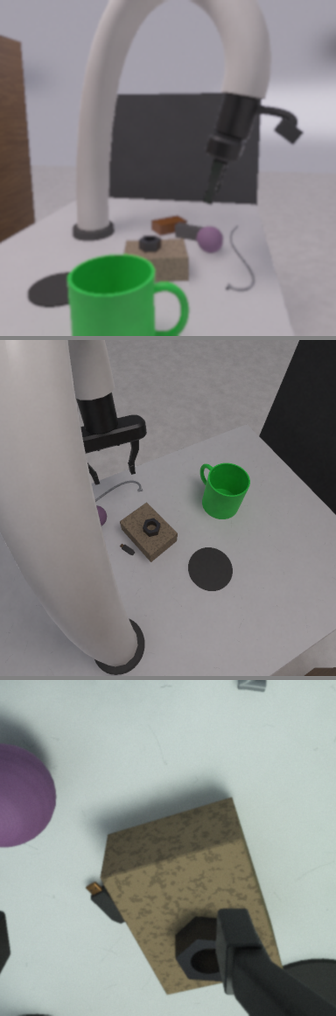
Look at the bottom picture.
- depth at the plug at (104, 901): 0.289 m
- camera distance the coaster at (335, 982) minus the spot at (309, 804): 0.085 m
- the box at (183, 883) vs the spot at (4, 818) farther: the box at (183, 883)
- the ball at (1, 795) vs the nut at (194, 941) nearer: the ball
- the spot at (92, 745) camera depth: 0.236 m
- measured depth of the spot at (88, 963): 0.335 m
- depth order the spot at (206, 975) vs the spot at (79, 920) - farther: the spot at (79, 920)
